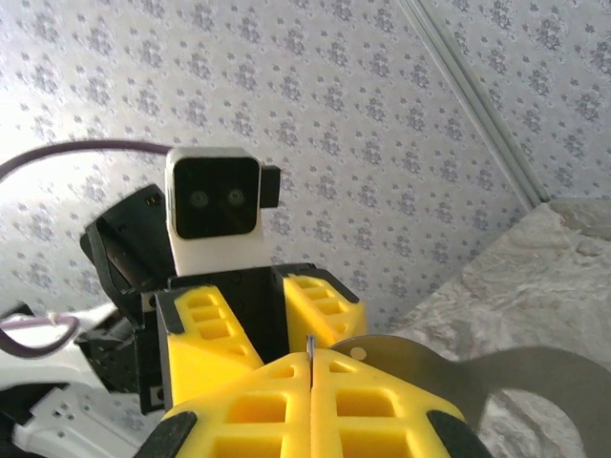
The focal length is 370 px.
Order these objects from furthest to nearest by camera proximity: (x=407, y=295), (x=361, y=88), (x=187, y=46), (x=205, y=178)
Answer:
1. (x=407, y=295)
2. (x=361, y=88)
3. (x=187, y=46)
4. (x=205, y=178)

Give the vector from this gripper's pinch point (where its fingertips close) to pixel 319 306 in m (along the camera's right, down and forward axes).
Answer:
(0.004, -0.003, 0.064)

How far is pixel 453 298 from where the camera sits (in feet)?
2.235

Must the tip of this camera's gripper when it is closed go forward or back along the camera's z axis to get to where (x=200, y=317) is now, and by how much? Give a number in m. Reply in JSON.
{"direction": "forward", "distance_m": 0.052}

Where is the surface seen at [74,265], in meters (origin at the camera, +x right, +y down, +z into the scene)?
(-0.429, 0.067, 0.684)

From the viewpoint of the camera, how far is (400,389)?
7.1 centimetres

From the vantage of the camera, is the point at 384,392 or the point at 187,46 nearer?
the point at 384,392

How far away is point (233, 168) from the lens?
18.0 cm

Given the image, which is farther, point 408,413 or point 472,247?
point 472,247

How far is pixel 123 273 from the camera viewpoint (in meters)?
0.239

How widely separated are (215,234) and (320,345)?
0.081 metres

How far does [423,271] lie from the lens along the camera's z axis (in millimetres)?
796

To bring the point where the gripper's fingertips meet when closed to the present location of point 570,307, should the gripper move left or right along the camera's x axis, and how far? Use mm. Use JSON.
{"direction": "right", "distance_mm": 352}

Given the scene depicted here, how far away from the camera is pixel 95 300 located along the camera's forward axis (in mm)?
694

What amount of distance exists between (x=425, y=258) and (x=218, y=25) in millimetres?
616

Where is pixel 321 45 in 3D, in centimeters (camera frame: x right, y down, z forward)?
(2.8, -35.8, 72.1)

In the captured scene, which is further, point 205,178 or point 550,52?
point 550,52

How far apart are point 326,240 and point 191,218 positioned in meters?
0.584

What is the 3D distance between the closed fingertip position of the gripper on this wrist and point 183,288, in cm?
9.2

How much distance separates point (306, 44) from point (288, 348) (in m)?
0.678

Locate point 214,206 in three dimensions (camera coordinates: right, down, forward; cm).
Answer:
(-4.5, -1.1, 18.3)

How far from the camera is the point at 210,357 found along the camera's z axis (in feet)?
0.391

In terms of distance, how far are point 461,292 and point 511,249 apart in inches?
4.97

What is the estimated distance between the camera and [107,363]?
0.905 feet

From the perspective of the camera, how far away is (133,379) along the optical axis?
273mm

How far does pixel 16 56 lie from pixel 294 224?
1.857ft

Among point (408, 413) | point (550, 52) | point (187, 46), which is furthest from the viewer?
point (187, 46)
